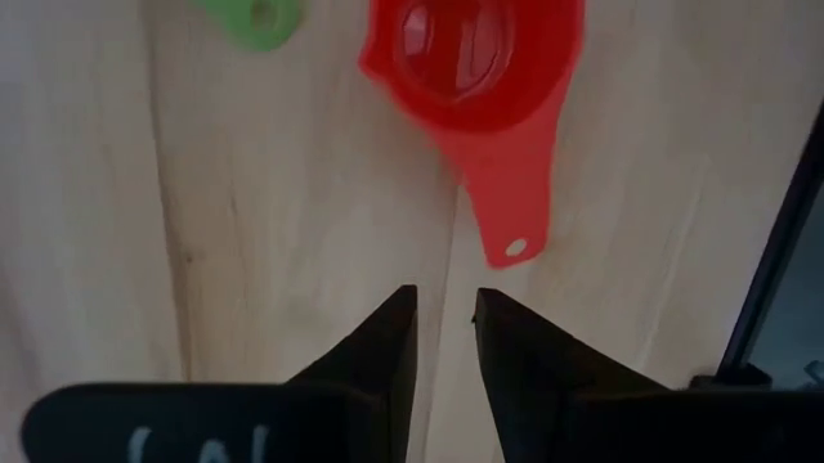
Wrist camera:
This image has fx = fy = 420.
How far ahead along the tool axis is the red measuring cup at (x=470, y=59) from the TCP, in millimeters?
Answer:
103 millimeters
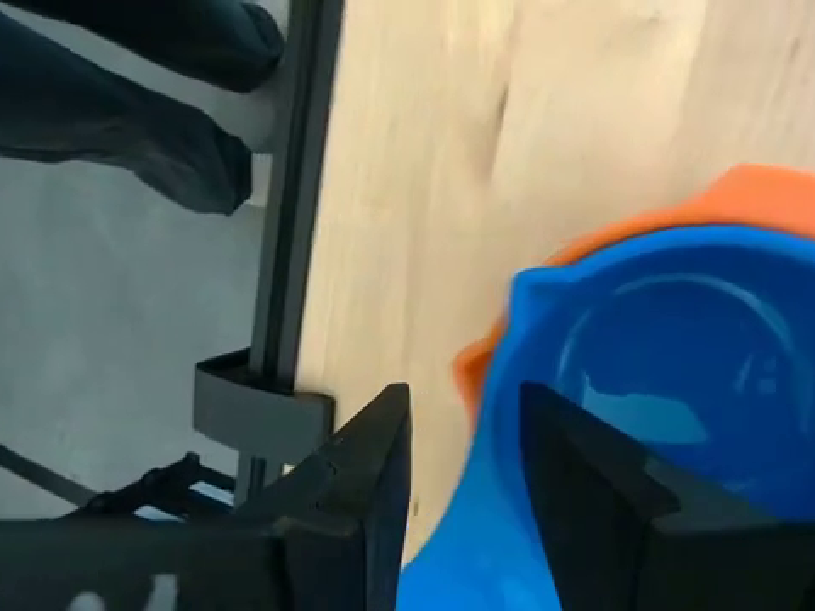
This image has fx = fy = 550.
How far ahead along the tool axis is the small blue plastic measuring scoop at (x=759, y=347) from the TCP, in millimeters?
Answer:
21 millimeters
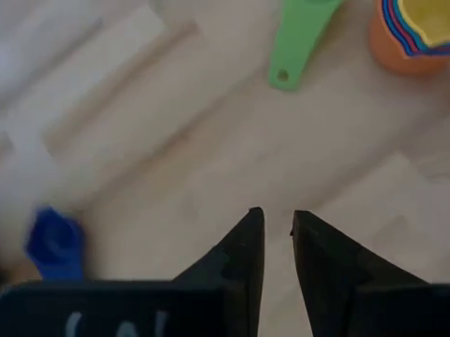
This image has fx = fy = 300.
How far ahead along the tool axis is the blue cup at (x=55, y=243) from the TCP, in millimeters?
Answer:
157 millimeters
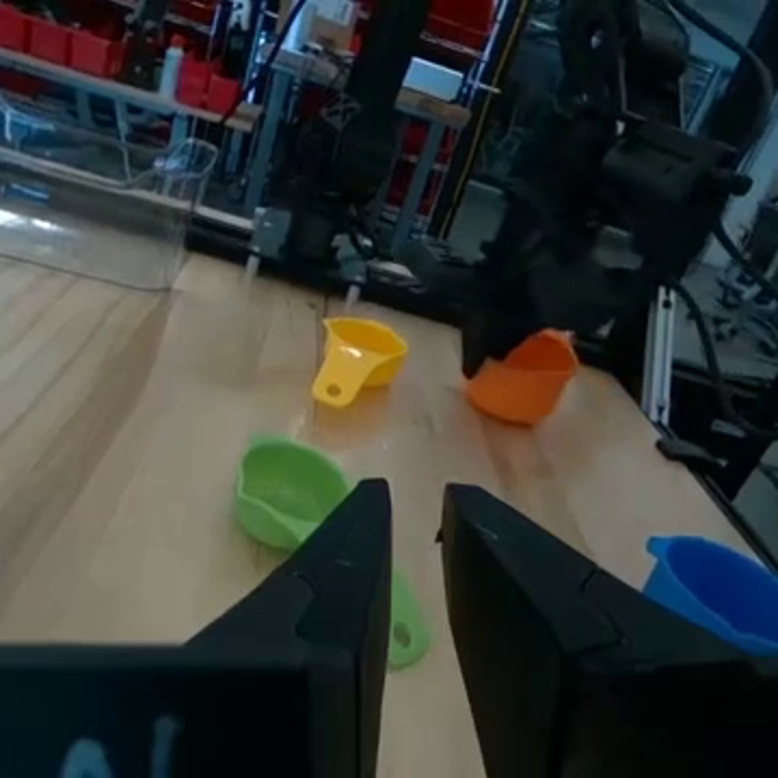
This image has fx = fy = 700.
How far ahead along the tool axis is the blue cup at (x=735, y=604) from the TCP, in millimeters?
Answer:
232 millimeters
